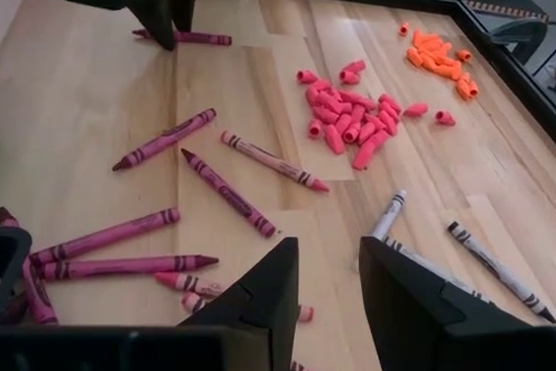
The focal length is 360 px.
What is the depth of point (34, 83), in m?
0.28
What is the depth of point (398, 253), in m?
0.09
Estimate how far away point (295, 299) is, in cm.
8.9
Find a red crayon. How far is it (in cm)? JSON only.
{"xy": [57, 270], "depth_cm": 19.1}
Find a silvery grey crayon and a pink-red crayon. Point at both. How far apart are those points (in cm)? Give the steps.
Silvery grey crayon: at (498, 269), depth ≈ 25.9 cm
Pink-red crayon: at (169, 138), depth ≈ 26.5 cm
Gap in the image plane ≈ 25.6 cm
Depth gap = 26.5 - 25.9 = 0.6 cm
Distance = √(gap in the image plane² + depth gap²) = √(25.6² + 0.6²) = 25.6 cm
